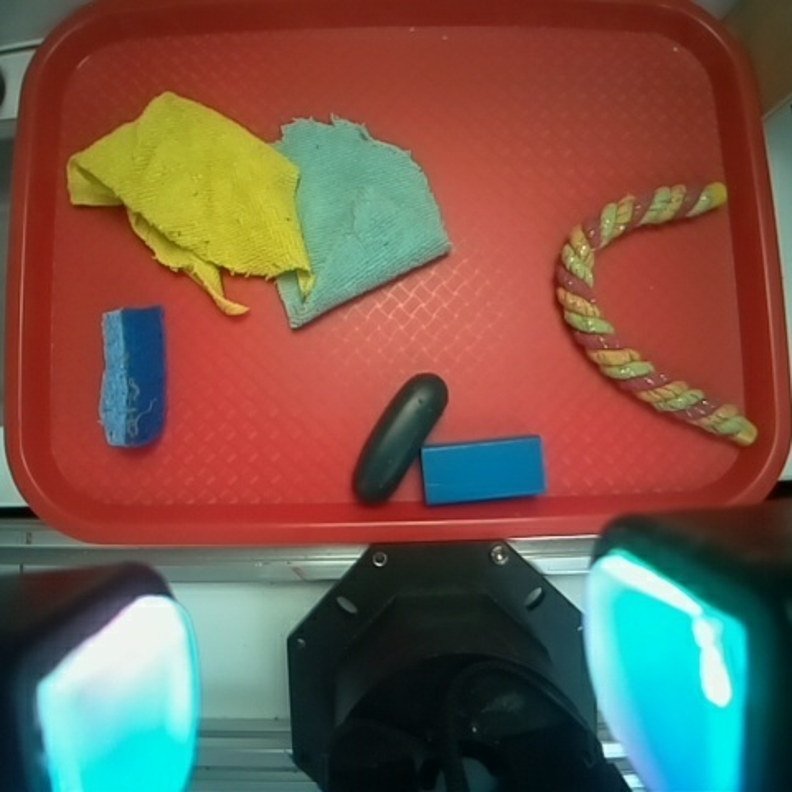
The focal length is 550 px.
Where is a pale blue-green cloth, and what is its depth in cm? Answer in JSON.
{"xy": [363, 205], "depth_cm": 27.6}
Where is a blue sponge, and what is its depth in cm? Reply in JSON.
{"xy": [132, 375], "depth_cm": 26.1}
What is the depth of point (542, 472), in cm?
26.2
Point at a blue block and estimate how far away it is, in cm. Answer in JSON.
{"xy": [484, 469], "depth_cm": 26.3}
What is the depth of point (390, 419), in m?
0.26
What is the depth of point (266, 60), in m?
0.29
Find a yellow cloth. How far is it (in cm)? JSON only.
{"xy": [193, 195], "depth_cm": 26.3}
